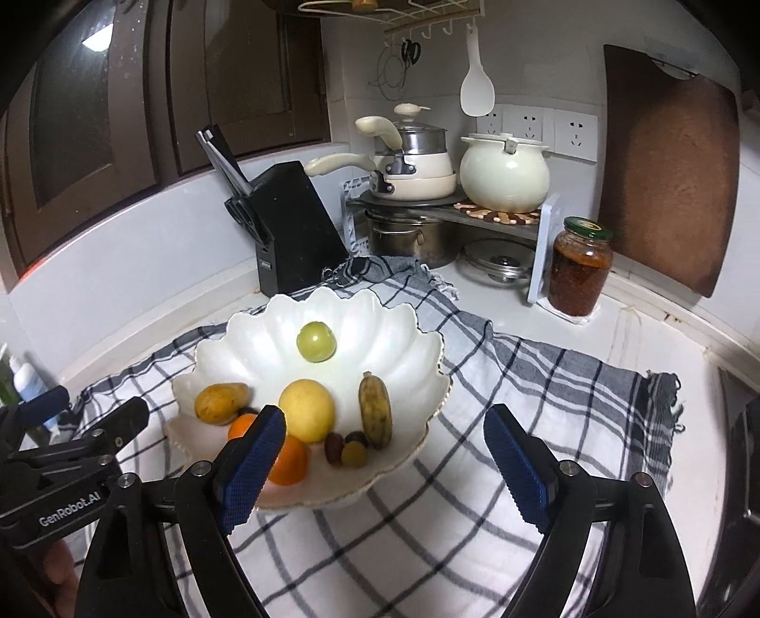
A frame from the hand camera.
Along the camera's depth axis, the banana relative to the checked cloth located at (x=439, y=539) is farther.
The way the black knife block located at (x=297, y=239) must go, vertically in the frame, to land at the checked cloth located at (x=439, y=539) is down.
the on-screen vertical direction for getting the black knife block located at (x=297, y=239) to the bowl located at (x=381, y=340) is down
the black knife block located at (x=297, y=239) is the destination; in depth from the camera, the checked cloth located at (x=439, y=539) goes farther
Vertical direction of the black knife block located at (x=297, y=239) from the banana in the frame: up
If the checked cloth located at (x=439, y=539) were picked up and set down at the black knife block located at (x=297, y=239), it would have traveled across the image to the left.
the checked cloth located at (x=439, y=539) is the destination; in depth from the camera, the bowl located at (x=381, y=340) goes closer
